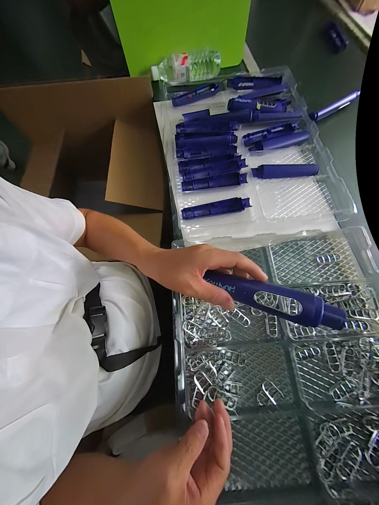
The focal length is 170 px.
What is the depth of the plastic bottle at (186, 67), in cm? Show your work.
Edge pixels: (151, 71), (220, 64)
True size ≈ 23.7 cm
Size in pixels = sqrt((220 - 151)^2 + (71 - 64)^2) = 69 px
Distance = focal length * true size / size in pixels = 170 * 23.7 / 69 = 58.4 cm
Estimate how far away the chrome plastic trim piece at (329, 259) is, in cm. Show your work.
Edge pixels: (315, 259), (340, 258)
True size ≈ 5.5 cm
Size in pixels = sqrt((340 - 315)^2 + (259 - 258)^2) = 25 px
Distance = focal length * true size / size in pixels = 170 * 5.5 / 25 = 37.4 cm
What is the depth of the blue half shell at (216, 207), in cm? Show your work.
Edge pixels: (181, 214), (249, 202)
True size ≈ 17.3 cm
Size in pixels = sqrt((249 - 181)^2 + (214 - 202)^2) = 69 px
Distance = focal length * true size / size in pixels = 170 * 17.3 / 69 = 42.6 cm
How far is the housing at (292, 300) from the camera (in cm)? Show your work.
Edge pixels: (203, 279), (347, 322)
True size ≈ 19.0 cm
Size in pixels = sqrt((347 - 203)^2 + (322 - 279)^2) = 150 px
Distance = focal length * true size / size in pixels = 170 * 19.0 / 150 = 21.5 cm
